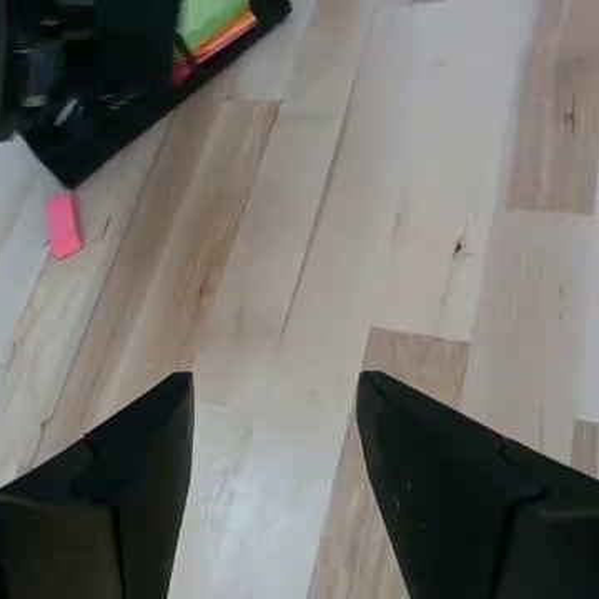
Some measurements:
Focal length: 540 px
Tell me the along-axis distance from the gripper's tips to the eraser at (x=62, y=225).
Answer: Around 10.5in
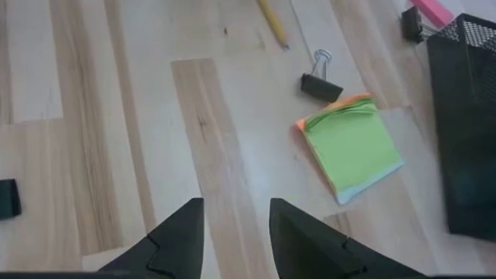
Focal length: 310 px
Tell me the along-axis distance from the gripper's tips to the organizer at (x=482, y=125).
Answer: Around 5.9in
